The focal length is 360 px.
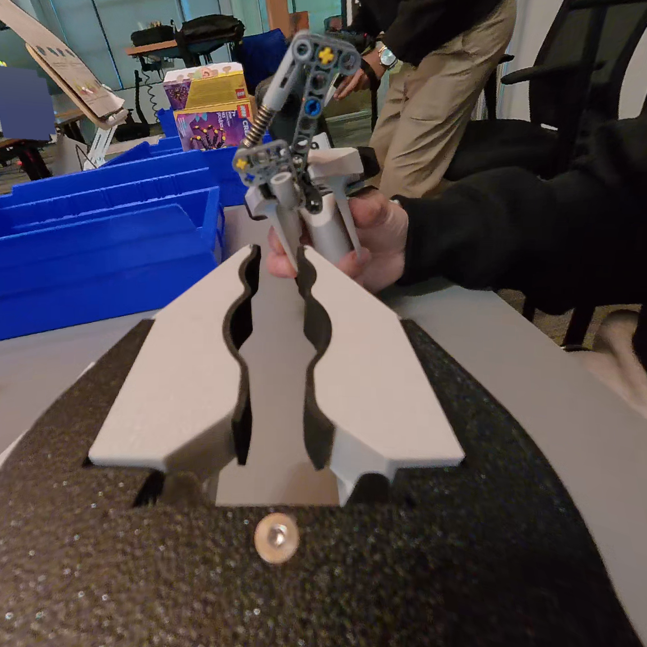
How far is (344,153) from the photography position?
17.9cm

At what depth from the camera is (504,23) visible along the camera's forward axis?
86.1 cm

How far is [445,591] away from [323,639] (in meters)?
0.016

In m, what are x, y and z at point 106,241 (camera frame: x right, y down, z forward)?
(-0.182, -0.069, 0.278)

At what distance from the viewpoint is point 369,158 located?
21.7 centimetres

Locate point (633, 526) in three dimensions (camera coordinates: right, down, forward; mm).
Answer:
(129, 84, 180)

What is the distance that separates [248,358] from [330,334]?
0.635 feet

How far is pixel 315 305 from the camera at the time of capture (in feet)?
0.346

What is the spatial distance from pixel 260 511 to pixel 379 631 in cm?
1.9

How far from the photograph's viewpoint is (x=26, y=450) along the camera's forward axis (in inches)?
2.41

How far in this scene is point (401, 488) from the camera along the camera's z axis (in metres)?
0.066

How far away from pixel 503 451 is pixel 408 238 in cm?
24.6

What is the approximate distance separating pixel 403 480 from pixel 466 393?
0.084 ft

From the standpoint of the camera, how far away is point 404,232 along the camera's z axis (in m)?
0.289

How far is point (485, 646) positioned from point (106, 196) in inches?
20.81

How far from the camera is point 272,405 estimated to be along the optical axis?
242 millimetres

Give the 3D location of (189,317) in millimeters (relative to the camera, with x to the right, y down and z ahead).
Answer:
(-36, -2, 93)

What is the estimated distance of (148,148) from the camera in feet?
2.360
